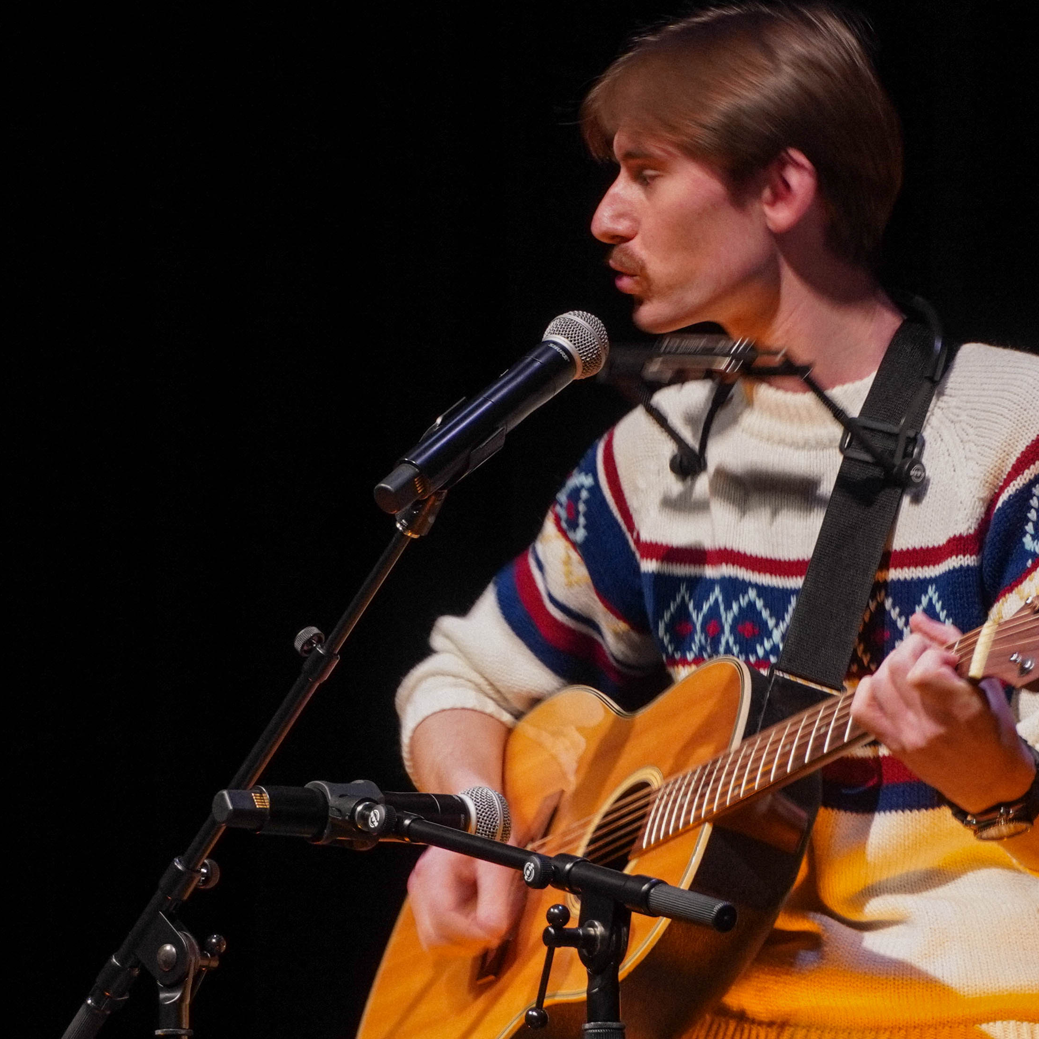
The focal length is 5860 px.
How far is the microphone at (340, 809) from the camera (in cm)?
409.4
